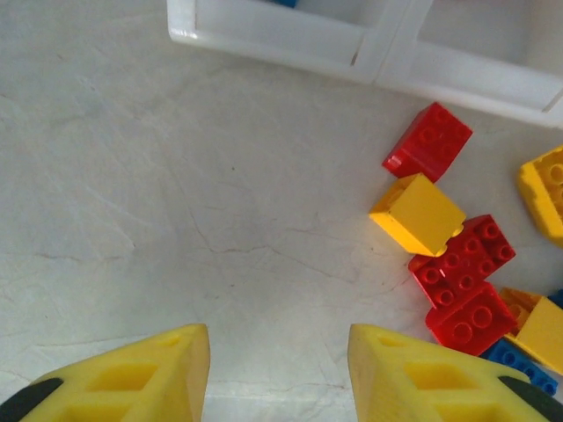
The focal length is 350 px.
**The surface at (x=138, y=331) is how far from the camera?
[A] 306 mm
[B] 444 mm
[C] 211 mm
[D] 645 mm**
C

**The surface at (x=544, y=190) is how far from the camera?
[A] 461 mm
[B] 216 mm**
B

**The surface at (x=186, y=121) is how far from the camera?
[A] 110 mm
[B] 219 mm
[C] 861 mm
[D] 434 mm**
B

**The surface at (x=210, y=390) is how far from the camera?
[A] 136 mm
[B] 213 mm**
B

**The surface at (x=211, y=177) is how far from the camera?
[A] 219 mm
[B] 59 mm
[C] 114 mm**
A

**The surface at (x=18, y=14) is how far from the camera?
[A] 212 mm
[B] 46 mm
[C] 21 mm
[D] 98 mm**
A

